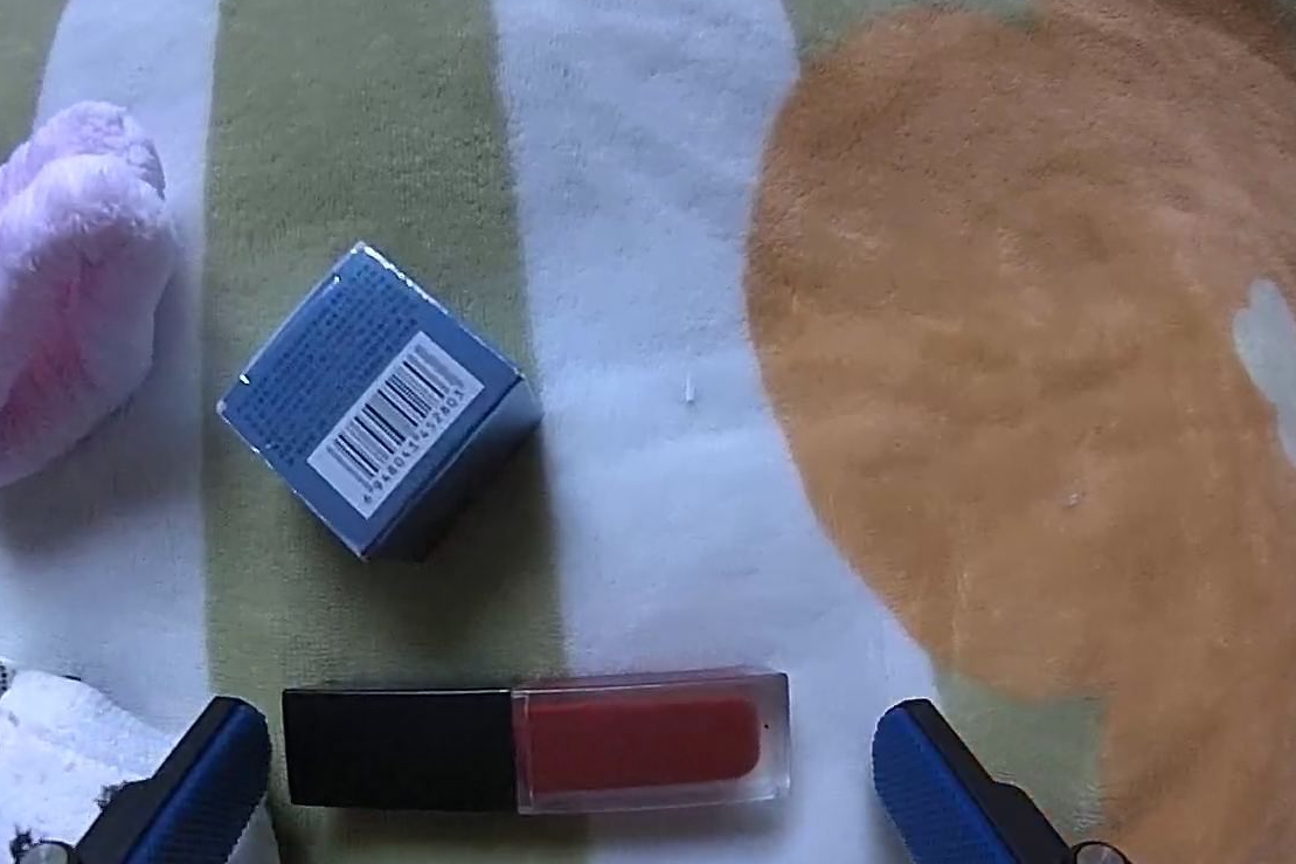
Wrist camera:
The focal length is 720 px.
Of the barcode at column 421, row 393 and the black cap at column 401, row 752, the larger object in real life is the black cap.
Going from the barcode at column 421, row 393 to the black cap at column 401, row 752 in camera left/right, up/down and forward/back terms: 0.005 m to the left, 0.056 m down and 0.002 m forward.
